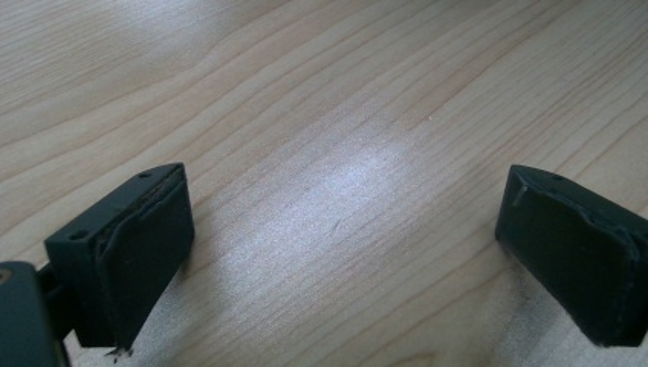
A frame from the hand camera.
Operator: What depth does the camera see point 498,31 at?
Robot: Roughly 13.4 centimetres.
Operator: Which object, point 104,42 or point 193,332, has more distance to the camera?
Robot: Point 104,42.
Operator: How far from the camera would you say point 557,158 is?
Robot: Roughly 11.2 centimetres.
